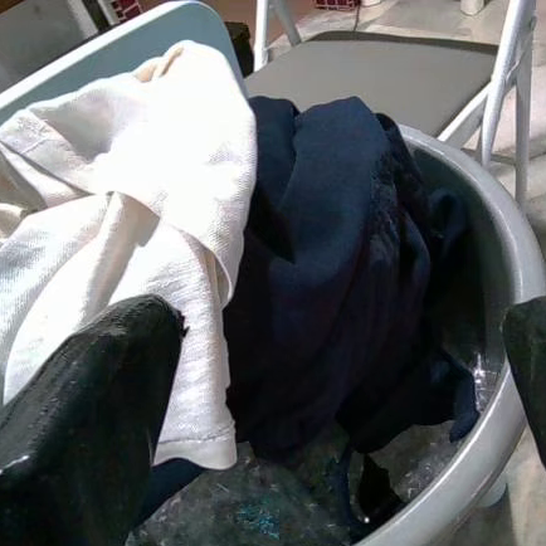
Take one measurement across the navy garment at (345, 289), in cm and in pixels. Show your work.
True size ≈ 16.1 cm
Edges: (335, 102), (354, 444)
Size in pixels = √((354 - 335)² + (444 - 102)²) = 343 px
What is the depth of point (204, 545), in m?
0.20
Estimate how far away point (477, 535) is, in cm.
69.2
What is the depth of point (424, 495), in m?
0.17
